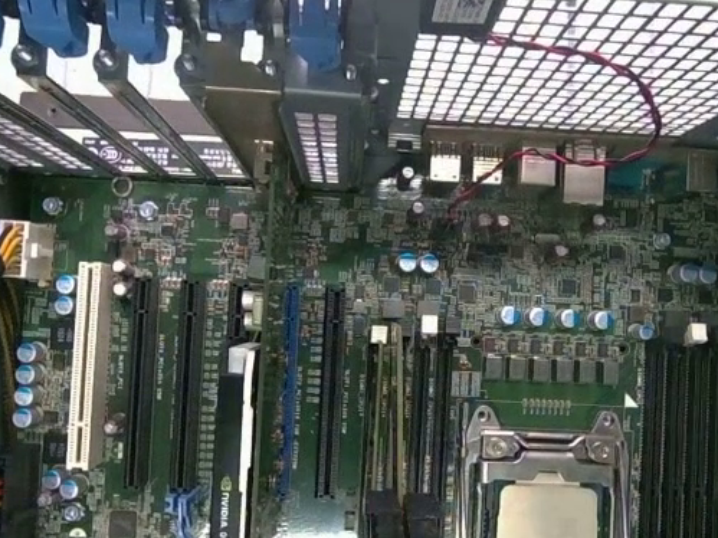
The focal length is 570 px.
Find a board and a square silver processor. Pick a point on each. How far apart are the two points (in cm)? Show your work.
Board: pixel (554, 253), depth ~ 24.6 cm
Square silver processor: pixel (543, 522), depth ~ 24.3 cm
Difference across the image ~ 11.6 cm
Depth difference = 24.6 - 24.3 = 0.3 cm
Distance = sqrt(difference across the image**2 + depth difference**2) = sqrt(11.6**2 + 0.3**2) = 11.6 cm
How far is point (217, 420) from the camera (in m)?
0.18
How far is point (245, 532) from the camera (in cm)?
17.8
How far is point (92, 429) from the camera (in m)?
0.23
